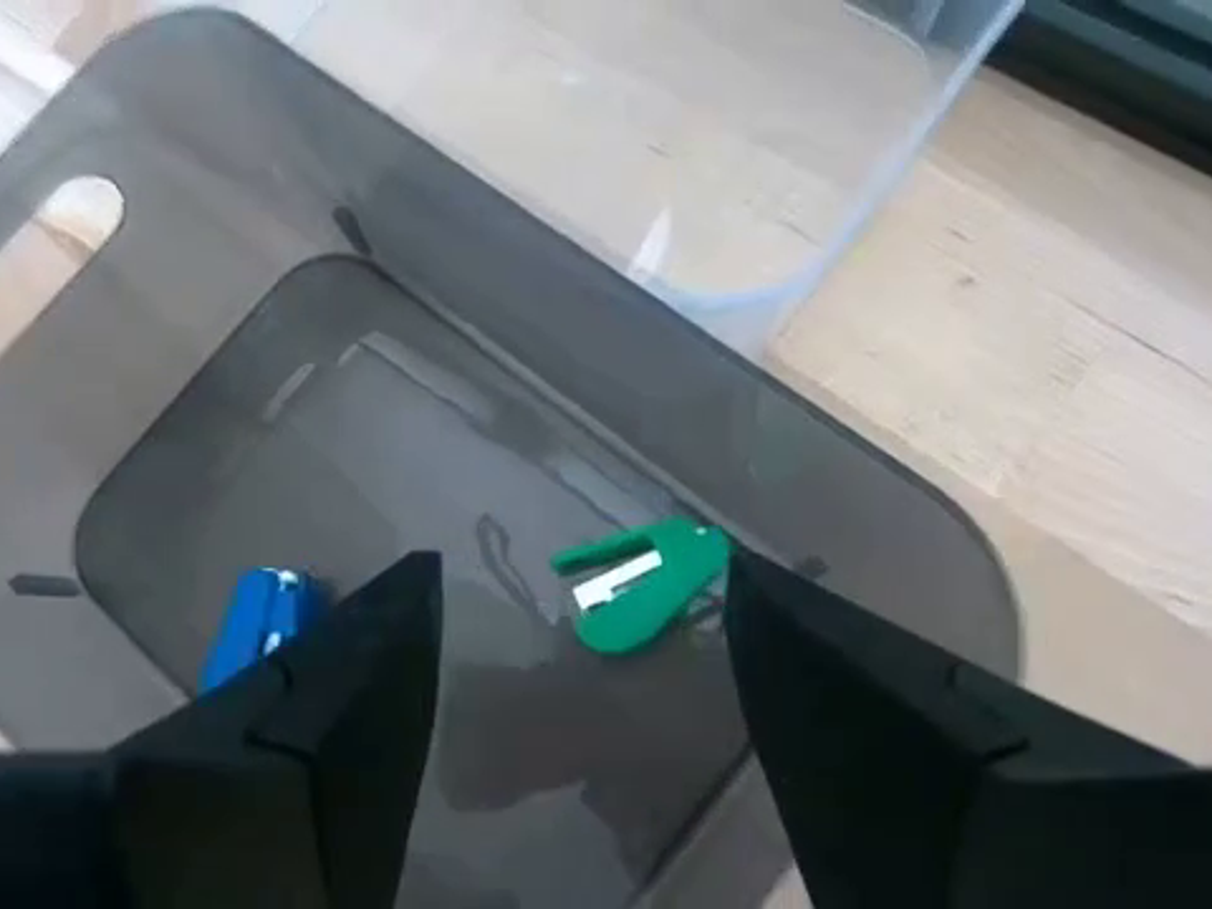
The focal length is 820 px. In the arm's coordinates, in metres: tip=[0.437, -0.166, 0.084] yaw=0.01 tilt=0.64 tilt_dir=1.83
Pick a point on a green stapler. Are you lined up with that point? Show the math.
Green stapler: at (635, 579)
Where the gripper would land if it went straight down: (632, 626)
Error right in the picture ≈ 0.001 m
Error up in the picture ≈ 0.011 m
Picture right, in the arm's axes = (cos(yaw), sin(yaw)) = (cos(0.01), sin(0.01)) = (1.000, 0.010)
Picture up, in the arm's axes = (-sin(yaw), cos(yaw)) = (-0.010, 1.000)
Move = error right × picture right + error up × picture up = 0.001 × (1.000, 0.010) + 0.011 × (-0.010, 1.000) = (0.001, 0.011) m
Target = tip + move = (0.437, -0.166) + (0.001, 0.011) = (0.438, -0.155) m
Distance to move = √(0.001² + 0.011²) = 0.011 m
Lined up (within 0.02 m)? 0.011 < 0.02, so yes
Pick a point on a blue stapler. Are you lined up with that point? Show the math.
Blue stapler: at (251, 627)
Where the gripper would land if it went straight down: (632, 626)
Error right in the picture ≈ -0.092 m
Error up in the picture ≈ 0.000 m
Picture right, in the arm's axes = (cos(yaw), sin(yaw)) = (cos(0.01), sin(0.01)) = (1.000, 0.010)
Picture up, in the arm's axes = (-sin(yaw), cos(yaw)) = (-0.010, 1.000)
Move = error right × picture right + error up × picture up = -0.092 × (1.000, 0.010) + 0.000 × (-0.010, 1.000) = (-0.092, -0.001) m
Target = tip + move = (0.437, -0.166) + (-0.092, -0.001) = (0.345, -0.167) m
Distance to move = √((-0.092)² + (-0.001)²) = 0.092 m
Lined up (within 0.02 m)? 0.092 ≥ 0.02, so no
